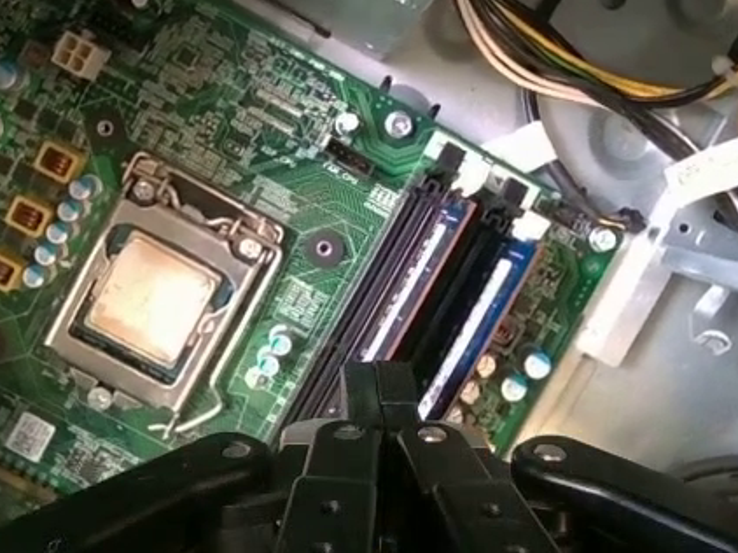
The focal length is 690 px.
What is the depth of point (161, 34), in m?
0.205
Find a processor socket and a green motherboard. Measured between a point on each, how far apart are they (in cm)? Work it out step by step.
Processor socket: pixel (177, 272), depth ~ 20.4 cm
Green motherboard: pixel (34, 88), depth ~ 20.5 cm
Gap across the image ~ 6.9 cm
Depth gap = 20.5 - 20.4 = 0.1 cm
Total distance = sqrt(gap across the image**2 + depth gap**2) = sqrt(6.9**2 + 0.1**2) = 6.9 cm
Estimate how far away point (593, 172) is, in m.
0.222
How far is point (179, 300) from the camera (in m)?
0.205
